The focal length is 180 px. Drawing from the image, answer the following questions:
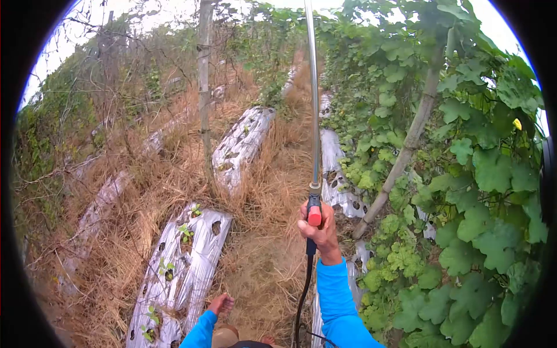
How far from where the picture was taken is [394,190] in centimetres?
112.8

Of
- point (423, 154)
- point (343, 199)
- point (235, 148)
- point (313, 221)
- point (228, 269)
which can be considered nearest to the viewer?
point (313, 221)

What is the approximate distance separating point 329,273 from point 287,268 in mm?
1211

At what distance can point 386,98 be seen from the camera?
1163 millimetres

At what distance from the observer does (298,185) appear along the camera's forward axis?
2.13 meters

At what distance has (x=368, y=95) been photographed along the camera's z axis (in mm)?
1717

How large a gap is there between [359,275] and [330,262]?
1254 millimetres

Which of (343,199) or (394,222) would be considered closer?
(394,222)

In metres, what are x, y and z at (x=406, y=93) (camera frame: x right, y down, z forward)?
(0.994, -0.711, 1.043)

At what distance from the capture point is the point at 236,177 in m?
1.87

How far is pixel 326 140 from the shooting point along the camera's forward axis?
2786 millimetres

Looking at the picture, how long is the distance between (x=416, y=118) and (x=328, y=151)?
1715mm

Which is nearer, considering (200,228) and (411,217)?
(411,217)

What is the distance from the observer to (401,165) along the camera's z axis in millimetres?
1064

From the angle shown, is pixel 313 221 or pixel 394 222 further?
pixel 394 222

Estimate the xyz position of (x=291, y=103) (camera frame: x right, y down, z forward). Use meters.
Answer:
(0.193, -1.688, 3.554)

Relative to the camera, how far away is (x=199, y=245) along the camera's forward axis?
4.196 ft

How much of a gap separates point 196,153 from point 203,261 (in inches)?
57.11

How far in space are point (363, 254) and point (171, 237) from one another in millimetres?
1748

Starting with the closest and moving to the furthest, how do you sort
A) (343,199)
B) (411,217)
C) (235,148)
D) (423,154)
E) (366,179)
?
(411,217) < (366,179) < (343,199) < (235,148) < (423,154)

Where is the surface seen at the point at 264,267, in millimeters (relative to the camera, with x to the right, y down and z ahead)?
(-149, 726, 1391)

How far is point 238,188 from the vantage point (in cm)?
174.2

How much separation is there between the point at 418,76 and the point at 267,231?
1905 millimetres
